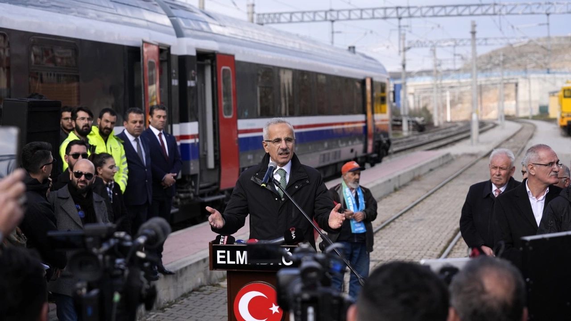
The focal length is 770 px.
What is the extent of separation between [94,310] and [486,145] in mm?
39285

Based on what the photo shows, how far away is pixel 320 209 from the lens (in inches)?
215

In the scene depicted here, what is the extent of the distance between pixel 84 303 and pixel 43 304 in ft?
0.46

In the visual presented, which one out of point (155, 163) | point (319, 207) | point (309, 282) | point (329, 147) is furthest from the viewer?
point (329, 147)

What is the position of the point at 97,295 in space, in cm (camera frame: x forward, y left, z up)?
(261, 64, -46)

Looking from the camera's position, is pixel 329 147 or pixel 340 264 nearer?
pixel 340 264

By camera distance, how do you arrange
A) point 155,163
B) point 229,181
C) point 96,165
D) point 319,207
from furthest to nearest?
point 229,181
point 155,163
point 96,165
point 319,207

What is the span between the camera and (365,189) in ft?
26.2

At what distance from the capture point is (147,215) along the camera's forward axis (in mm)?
9531

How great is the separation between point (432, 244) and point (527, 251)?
911 centimetres

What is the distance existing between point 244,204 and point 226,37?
9682mm

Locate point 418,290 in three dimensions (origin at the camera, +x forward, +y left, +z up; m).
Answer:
(2.40, -0.41, -0.40)

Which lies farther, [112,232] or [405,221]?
[405,221]

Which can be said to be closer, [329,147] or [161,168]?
[161,168]

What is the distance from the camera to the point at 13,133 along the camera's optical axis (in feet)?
10.3

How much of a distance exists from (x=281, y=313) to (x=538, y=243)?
6.49 feet

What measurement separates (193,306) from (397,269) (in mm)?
5970

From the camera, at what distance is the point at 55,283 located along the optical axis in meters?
5.91

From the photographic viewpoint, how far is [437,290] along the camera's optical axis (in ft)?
7.97

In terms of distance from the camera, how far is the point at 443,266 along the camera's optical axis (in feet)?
9.90

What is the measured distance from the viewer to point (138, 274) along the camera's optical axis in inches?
106

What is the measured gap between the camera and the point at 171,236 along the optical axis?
1079 centimetres

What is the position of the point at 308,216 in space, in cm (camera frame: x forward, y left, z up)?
(544, -16, -40)
